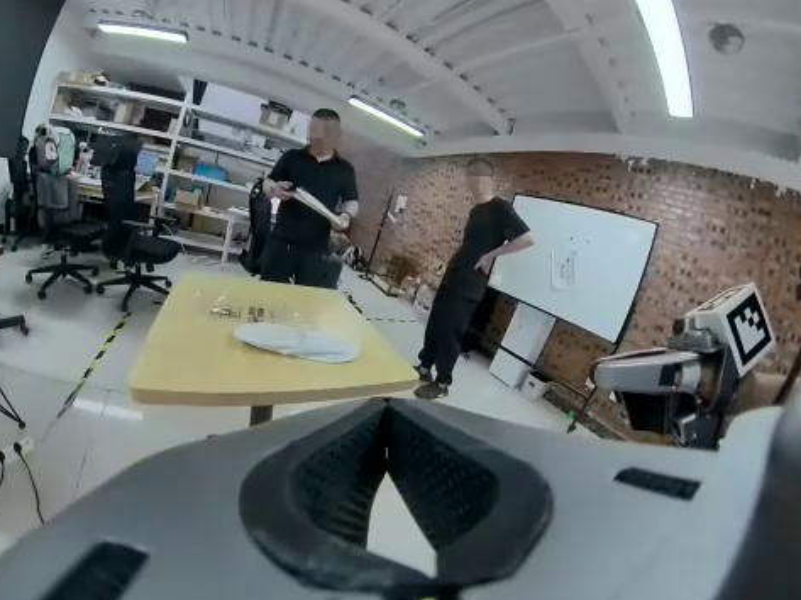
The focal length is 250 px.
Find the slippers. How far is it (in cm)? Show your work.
Position in the image: (295, 344)
Endpoints: (234, 330), (357, 354)
Span in the image = √((357 − 234)² + (354 − 330)²) = 125 px
True span ≈ 31.0 cm
Depth = focal length × true span ÷ span in the image = 250 × 31.0 ÷ 125 = 62.0 cm
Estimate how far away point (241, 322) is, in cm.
60.8
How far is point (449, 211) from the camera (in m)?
3.730
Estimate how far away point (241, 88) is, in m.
2.987
